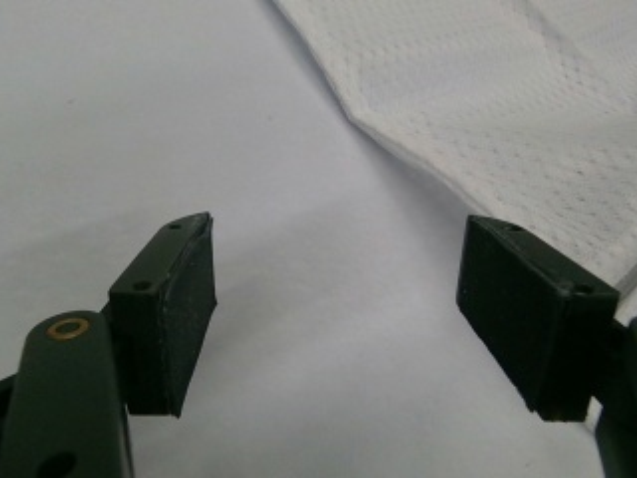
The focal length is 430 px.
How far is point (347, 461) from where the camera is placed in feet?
0.41

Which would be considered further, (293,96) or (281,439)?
(293,96)

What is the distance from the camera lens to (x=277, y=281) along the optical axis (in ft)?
0.46

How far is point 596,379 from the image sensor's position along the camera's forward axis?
0.07 meters

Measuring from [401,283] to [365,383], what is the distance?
3.7 centimetres

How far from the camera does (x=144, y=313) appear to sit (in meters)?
0.07

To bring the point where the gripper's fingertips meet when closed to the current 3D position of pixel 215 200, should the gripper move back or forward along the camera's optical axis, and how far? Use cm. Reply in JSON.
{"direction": "forward", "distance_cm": 3.2}

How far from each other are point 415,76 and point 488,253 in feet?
0.41

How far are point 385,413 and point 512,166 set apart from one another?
11.5cm

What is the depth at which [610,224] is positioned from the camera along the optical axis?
0.19 metres

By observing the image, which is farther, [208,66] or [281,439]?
[208,66]

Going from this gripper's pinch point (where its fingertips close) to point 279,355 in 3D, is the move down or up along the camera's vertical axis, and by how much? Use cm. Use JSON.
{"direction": "down", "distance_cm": 3.3}

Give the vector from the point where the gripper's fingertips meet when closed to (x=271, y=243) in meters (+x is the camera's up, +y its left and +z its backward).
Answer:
(0.000, 0.019, -0.032)

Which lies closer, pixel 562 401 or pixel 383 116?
pixel 562 401

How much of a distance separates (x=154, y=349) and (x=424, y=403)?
0.321ft

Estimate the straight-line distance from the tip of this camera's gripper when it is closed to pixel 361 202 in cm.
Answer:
5.2

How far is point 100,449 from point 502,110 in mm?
206

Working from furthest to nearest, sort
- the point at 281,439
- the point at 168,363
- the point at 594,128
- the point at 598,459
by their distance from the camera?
the point at 594,128, the point at 598,459, the point at 281,439, the point at 168,363

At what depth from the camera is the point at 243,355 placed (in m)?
0.13

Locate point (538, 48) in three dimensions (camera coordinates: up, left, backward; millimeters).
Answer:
(98, -113, -228)

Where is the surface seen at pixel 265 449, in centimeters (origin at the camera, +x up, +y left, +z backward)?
(-5.9, 1.5, -12.0)

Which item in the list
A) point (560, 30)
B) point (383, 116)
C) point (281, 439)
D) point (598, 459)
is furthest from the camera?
point (560, 30)

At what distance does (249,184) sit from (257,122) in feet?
0.09

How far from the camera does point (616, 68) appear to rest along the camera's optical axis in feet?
0.80

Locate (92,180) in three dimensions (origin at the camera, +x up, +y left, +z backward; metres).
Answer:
(0.019, 0.073, -0.134)

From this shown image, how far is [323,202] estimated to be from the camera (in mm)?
155

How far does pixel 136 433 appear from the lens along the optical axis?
4.40 inches
